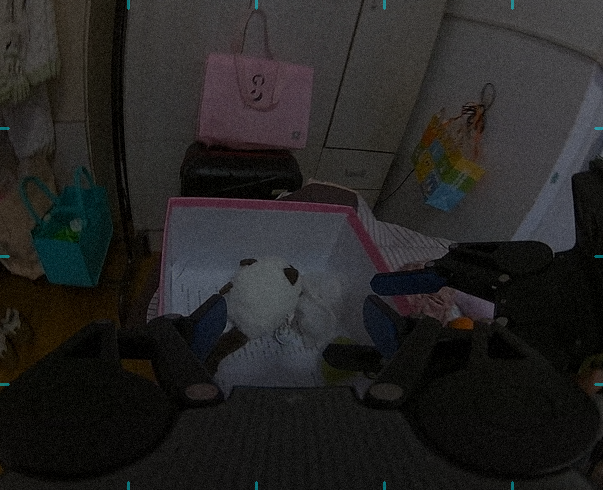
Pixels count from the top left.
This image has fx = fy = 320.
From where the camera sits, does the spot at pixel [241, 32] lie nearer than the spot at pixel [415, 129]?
Yes.
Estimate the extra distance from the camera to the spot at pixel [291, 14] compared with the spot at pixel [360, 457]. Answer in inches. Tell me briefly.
Roughly 27.7 inches.
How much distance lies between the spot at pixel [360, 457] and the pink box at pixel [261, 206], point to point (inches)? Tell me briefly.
Approximately 11.7 inches.
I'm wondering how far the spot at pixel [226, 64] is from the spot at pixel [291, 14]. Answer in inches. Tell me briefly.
Close to 10.0 inches.
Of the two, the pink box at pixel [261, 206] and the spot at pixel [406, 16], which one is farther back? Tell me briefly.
The spot at pixel [406, 16] is the more distant one.
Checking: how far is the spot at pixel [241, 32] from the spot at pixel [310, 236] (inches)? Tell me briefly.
My estimate is 28.5 inches.
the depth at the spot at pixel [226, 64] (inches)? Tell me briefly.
Around 29.5 inches.
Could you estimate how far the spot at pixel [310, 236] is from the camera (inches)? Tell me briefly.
Roughly 14.5 inches.
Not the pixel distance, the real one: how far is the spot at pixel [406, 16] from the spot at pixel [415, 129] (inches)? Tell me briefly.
The distance is about 18.2 inches.
